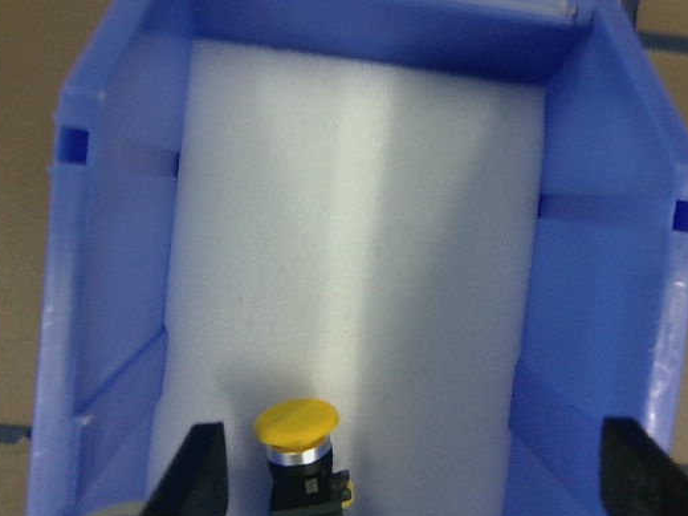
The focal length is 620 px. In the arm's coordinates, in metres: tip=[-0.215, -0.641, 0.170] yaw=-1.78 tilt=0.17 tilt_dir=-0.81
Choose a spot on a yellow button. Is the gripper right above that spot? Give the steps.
Yellow button: at (296, 425)
Spot straight below the gripper: (363, 339)
Gap right in the image ≈ -0.033 m
Gap up in the image ≈ -0.034 m
Image right, in the arm's axes = (cos(yaw), sin(yaw)) = (cos(-1.78), sin(-1.78)) = (-0.208, -0.978)
Image up, in the arm's axes = (-sin(yaw), cos(yaw)) = (0.978, -0.208)
Move = gap right × image right + gap up × image up = -0.033 × (-0.208, -0.978) + (-0.034) × (0.978, -0.208) = (-0.026, 0.039) m
Goal = tip + move = (-0.215, -0.641) + (-0.026, 0.039) = (-0.241, -0.602) m
Distance to move = √((-0.026)² + 0.039²) = 0.047 m
Lined up (within 0.02 m)? 0.047 ≥ 0.02, so no
